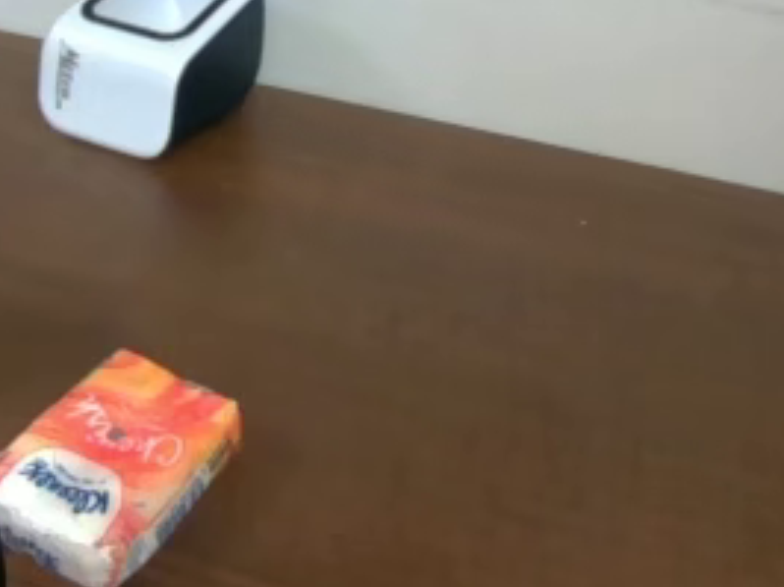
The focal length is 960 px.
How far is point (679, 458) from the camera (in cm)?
38.0
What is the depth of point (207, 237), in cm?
47.8
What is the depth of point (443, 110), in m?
0.65
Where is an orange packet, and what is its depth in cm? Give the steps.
Location: (92, 485)
Endpoints: (26, 549), (191, 385)
Size in the image = √((191 − 26)² + (549 − 385)²) = 233 px
True size ≈ 7.4 cm
Depth = focal length × true size ÷ size in the image = 960 × 7.4 ÷ 233 = 30.5 cm
